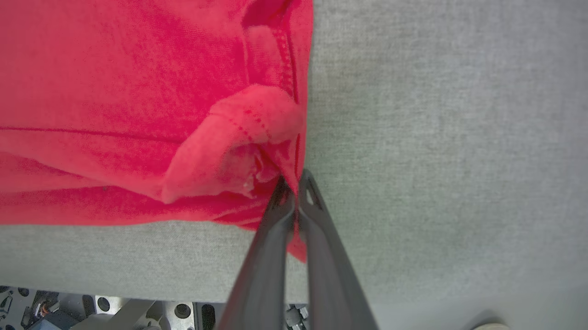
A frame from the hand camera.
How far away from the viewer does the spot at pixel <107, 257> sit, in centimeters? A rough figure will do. 13 cm.
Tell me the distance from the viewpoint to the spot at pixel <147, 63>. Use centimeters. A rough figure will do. 10 cm.
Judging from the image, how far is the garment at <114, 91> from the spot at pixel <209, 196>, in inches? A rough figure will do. 3 in.
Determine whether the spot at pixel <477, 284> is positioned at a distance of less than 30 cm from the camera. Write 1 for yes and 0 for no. 1
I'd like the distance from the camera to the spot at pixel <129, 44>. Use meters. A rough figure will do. 0.10 m.
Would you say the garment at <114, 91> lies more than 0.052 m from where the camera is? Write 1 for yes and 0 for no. 1
